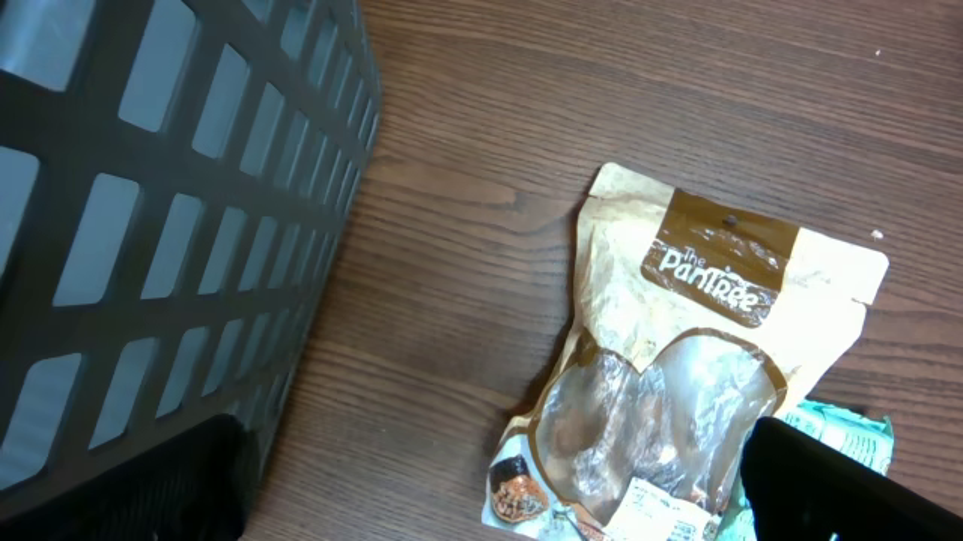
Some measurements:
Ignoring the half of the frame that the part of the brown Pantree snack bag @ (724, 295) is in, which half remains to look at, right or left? left
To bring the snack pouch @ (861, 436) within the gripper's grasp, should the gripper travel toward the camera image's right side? yes
